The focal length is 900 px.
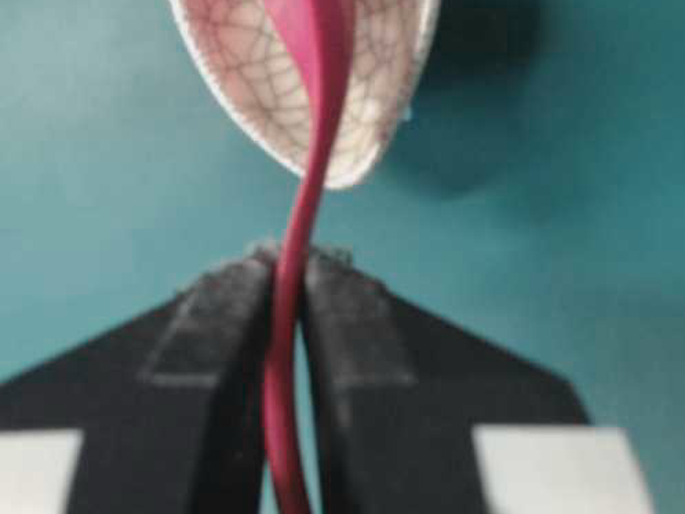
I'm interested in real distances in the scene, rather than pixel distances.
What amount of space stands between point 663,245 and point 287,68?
0.096 meters

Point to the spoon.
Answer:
(312, 79)

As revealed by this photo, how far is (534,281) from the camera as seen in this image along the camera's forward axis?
21.4cm

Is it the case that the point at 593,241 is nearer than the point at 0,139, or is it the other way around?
the point at 593,241

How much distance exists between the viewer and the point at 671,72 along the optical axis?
0.665 feet

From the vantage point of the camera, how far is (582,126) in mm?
208

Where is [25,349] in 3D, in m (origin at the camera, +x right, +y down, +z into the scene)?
(-0.087, 0.025, 0.243)

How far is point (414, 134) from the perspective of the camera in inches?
8.50

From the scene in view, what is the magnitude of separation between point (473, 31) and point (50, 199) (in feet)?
0.387

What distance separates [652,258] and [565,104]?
0.041 m

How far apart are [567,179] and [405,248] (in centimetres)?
4.1

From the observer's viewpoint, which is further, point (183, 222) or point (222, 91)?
point (183, 222)

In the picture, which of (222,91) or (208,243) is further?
(208,243)

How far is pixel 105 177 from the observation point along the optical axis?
0.233 metres

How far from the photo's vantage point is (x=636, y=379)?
21.2 cm

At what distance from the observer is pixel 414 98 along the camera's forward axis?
0.705 ft

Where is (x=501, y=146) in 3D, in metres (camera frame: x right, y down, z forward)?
(0.037, -0.026, 0.212)

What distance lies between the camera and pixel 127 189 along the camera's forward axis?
23.2 cm
